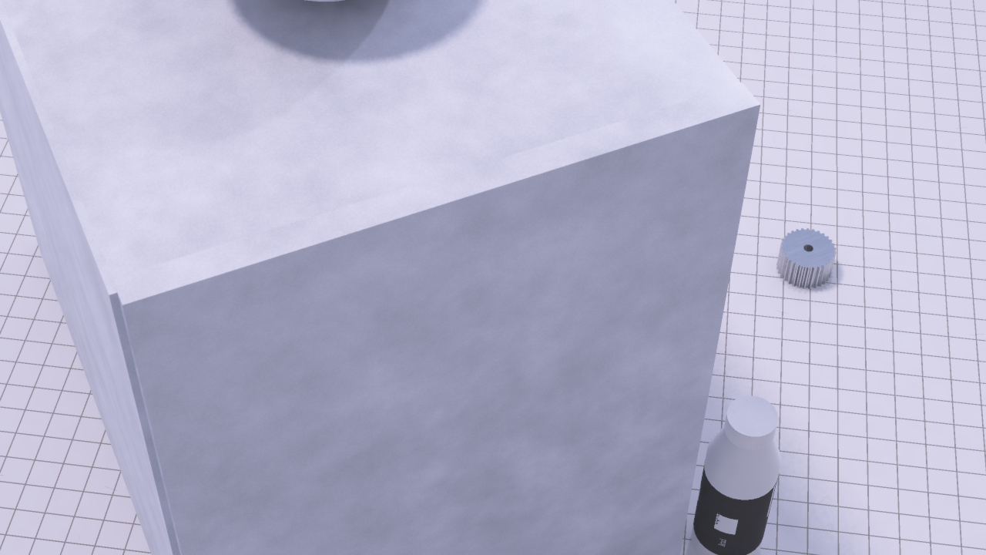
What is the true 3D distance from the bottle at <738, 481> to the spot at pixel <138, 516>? 38.2 cm
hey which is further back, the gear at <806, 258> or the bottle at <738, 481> The gear
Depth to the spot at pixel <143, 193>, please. 71.9 cm
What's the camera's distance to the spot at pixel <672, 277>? 82.9 cm
